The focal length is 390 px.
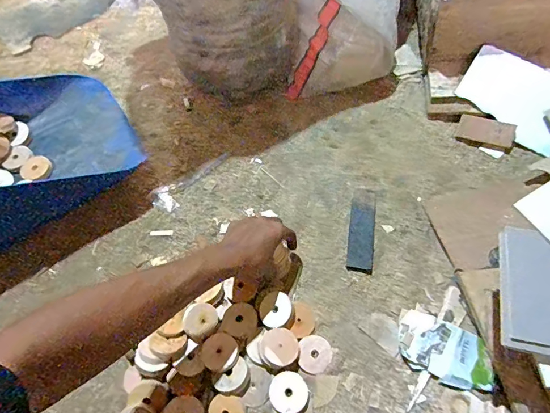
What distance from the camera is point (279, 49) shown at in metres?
0.743

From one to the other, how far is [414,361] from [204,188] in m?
0.443

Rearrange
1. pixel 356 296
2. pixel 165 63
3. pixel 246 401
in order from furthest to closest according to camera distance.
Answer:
1. pixel 165 63
2. pixel 356 296
3. pixel 246 401

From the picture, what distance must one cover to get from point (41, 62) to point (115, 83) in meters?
0.197

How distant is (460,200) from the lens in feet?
2.175

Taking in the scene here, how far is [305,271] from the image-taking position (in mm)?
625

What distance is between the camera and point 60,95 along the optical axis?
0.768m

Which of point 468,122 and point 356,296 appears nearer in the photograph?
point 356,296

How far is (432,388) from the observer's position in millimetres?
535

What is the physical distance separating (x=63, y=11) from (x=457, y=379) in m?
1.103

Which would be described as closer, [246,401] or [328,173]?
[246,401]

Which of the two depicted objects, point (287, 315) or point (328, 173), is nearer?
point (287, 315)

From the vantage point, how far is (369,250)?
24.60 inches

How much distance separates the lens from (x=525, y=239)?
1.545 feet

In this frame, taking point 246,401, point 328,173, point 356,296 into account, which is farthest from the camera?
point 328,173

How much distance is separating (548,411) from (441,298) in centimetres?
18.1

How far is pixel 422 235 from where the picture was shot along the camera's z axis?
2.115 ft

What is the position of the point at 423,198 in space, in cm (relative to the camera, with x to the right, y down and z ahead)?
(25.6, -1.4, 67.1)

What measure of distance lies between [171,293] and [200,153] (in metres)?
0.411

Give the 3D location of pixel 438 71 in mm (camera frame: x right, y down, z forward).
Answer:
(311, -256, 740)

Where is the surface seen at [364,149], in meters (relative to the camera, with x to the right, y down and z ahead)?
(0.167, -0.106, 0.725)

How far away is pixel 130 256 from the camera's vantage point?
663mm

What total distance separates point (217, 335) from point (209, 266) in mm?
173
